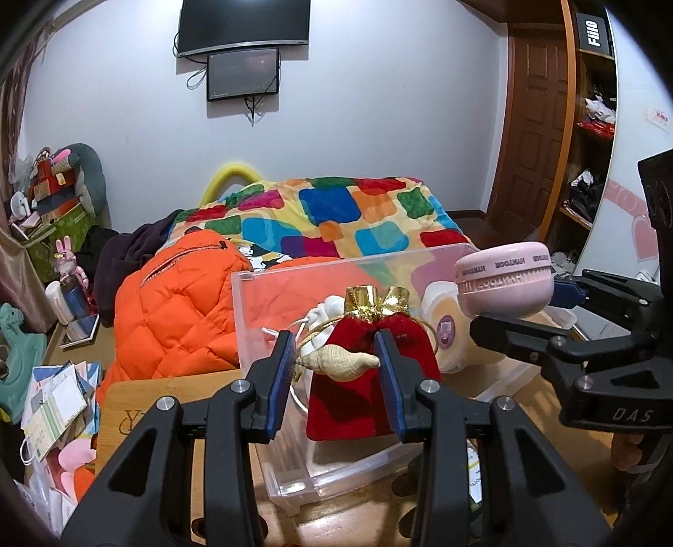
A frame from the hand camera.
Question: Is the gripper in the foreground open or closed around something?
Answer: The gripper is closed around a shell.

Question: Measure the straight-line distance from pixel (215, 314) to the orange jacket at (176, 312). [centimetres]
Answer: Roughly 4.9 centimetres.

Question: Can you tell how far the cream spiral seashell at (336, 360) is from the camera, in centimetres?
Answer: Roughly 10.6 centimetres.

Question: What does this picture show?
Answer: A cluttered bedroom is seen from behind black gripper jaws, with a clear plastic bin of small items in front of a bed with a colorful cover.

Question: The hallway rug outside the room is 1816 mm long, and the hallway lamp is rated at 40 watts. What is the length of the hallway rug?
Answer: The hallway rug is 1816 mm long.

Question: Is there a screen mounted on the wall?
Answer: Yes, there is a screen mounted on the wall.

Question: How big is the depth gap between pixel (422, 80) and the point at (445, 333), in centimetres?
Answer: Roughly 117.3 centimetres.

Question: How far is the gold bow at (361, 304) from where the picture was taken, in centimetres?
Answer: Roughly 14.5 centimetres.

